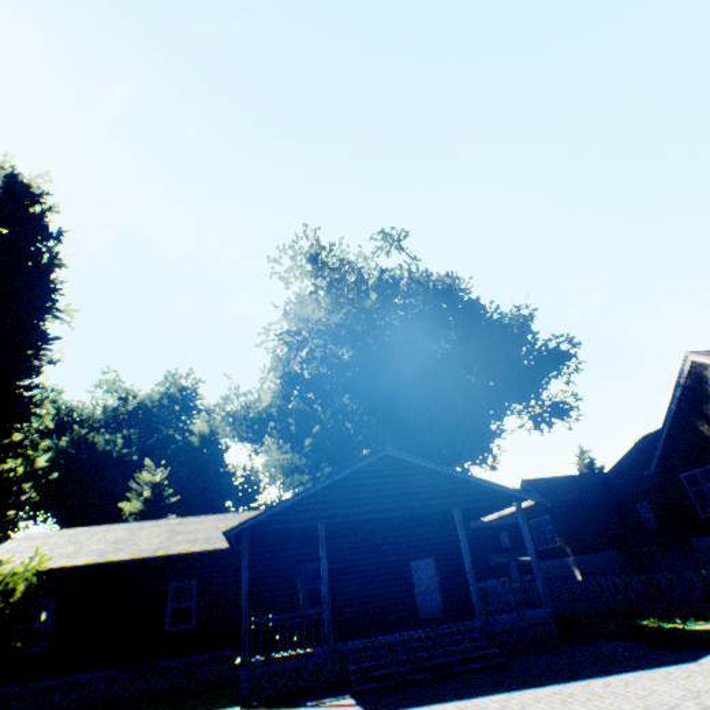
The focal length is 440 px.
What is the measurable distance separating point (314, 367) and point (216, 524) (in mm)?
13408

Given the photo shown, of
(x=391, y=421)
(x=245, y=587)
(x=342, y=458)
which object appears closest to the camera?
(x=245, y=587)

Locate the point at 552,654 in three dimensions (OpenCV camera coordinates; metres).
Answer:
(5.98, 9.03, 13.79)

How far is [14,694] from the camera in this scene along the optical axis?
15892 mm

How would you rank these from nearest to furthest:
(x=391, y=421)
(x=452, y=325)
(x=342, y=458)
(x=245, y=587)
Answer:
(x=245, y=587) < (x=342, y=458) < (x=391, y=421) < (x=452, y=325)

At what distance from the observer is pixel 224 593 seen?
59.7 ft

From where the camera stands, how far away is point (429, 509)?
16179mm

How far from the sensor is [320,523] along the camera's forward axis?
602 inches

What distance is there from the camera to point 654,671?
33.9ft

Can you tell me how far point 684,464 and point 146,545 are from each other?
2557 cm

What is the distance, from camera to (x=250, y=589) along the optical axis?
18.4m

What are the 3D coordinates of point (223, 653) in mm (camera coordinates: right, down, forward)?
(-4911, 11131, 17239)

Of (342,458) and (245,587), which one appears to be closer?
(245,587)

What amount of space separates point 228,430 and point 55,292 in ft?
81.7

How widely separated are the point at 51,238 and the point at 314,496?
11.1 m

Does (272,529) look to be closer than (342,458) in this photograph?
Yes

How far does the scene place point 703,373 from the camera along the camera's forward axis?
20980mm

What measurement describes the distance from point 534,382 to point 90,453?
4893 centimetres

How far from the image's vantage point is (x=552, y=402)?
38.5 meters

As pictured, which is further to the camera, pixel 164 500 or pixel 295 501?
pixel 164 500

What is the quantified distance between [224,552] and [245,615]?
5.56 m

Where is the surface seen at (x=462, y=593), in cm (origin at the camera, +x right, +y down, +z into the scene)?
(470, 1037, 1978)

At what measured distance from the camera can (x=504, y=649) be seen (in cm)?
1601
